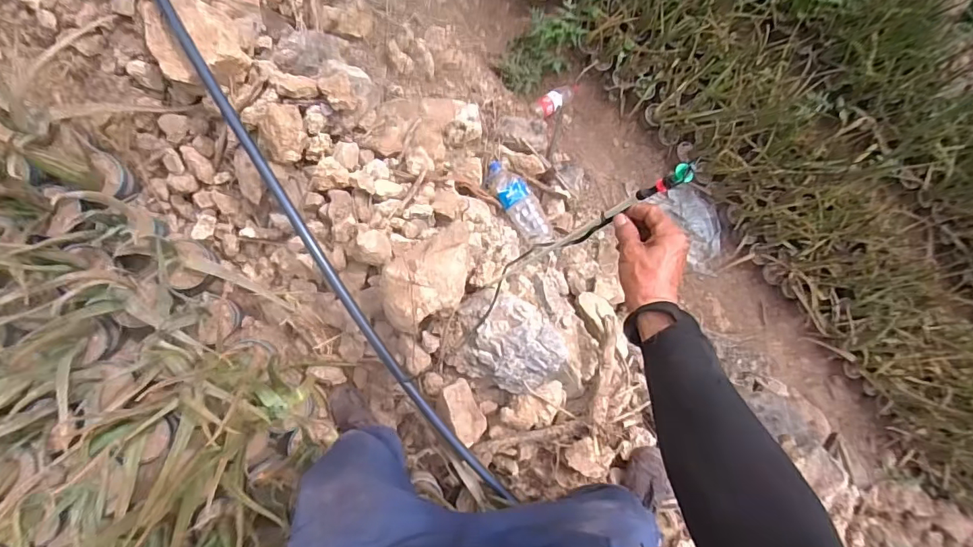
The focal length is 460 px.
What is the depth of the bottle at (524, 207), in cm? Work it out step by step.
Opposite edges: (492, 160), (545, 243)
Actual size ≈ 32.0 cm
Apparent size = √((545 − 492)² + (243 − 160)²) = 98 px
Distance = focal length × actual size ÷ apparent size = 460 × 32.0 ÷ 98 = 150.2 cm
